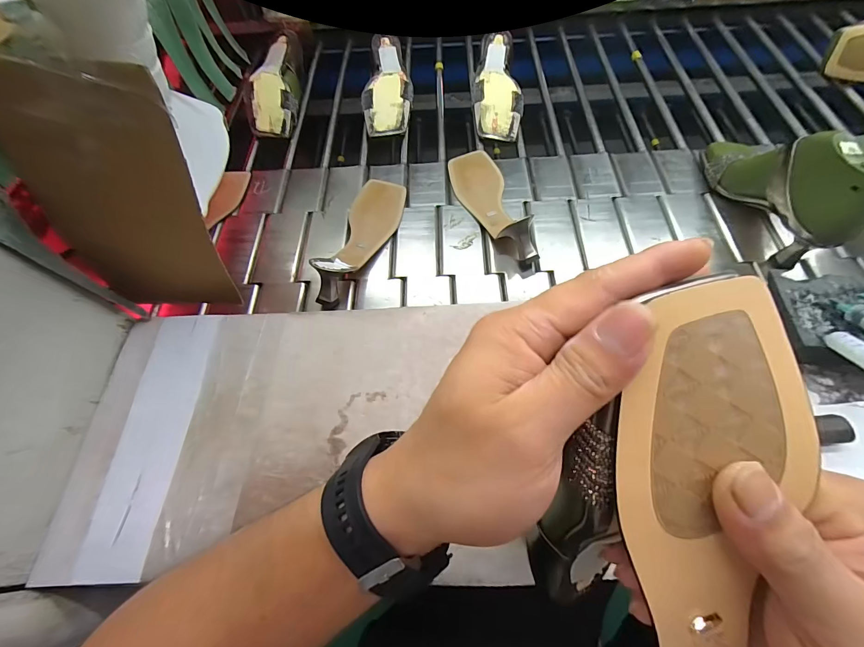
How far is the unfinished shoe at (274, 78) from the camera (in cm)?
65.0
